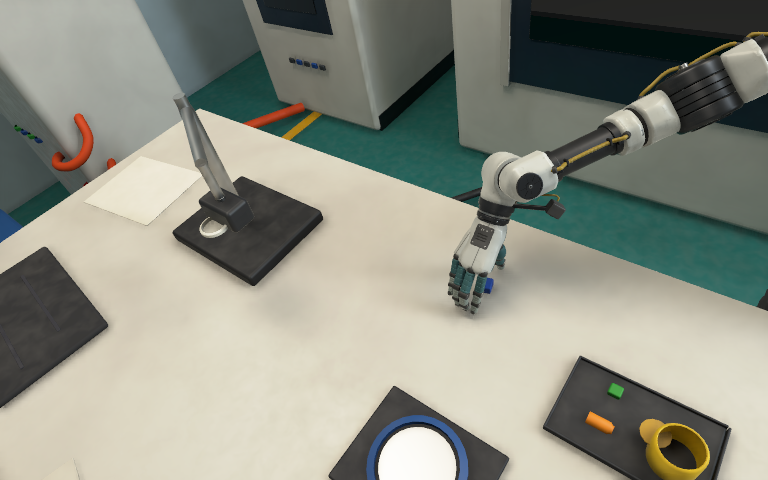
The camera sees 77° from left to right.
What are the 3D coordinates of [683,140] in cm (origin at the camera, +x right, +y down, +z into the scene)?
(111.3, -37.0, 178.9)

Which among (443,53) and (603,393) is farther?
(443,53)

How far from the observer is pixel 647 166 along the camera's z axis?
6.389 ft

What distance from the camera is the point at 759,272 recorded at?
1.752 meters

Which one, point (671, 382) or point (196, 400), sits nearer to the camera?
point (671, 382)

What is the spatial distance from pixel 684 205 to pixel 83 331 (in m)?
2.116

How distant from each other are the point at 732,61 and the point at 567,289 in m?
0.447

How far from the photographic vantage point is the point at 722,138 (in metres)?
1.701

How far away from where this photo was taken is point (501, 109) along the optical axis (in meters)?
2.198

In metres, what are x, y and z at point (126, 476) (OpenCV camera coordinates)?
(-0.435, 0.400, 0.813)

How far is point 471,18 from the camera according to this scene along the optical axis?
198.3 cm

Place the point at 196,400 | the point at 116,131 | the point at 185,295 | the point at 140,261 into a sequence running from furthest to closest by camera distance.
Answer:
the point at 116,131 > the point at 140,261 > the point at 185,295 > the point at 196,400

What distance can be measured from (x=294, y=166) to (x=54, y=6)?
1.121 meters

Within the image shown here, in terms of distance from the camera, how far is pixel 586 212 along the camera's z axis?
2.084m

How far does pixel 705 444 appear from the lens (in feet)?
2.137

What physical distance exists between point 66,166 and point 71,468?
1399 millimetres

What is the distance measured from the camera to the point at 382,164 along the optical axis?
2.543m

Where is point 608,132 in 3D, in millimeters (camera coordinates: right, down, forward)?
(361, -173, 773)

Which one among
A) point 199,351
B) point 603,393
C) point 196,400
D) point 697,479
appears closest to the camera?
point 697,479

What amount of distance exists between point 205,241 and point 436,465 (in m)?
0.729

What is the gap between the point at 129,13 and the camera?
1856mm

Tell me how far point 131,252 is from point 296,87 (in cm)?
197.7

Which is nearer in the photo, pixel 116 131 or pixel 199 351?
pixel 199 351
